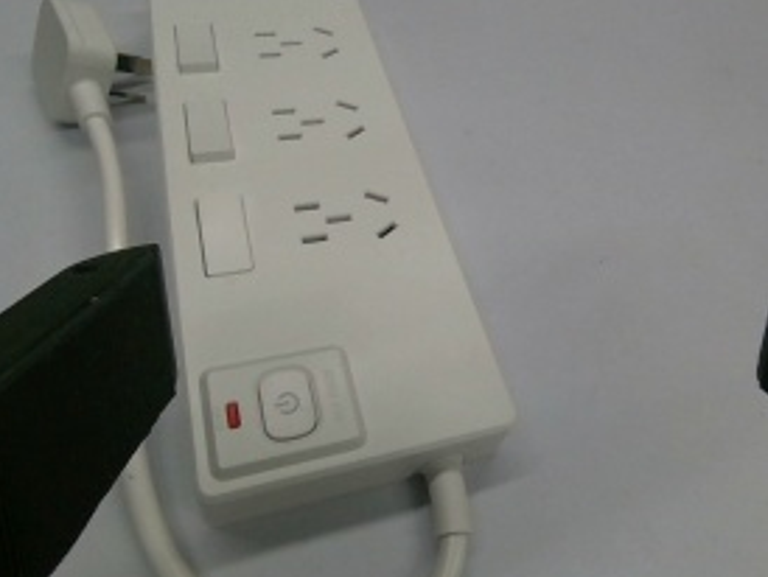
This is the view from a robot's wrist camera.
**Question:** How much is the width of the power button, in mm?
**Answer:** About 13 mm across.

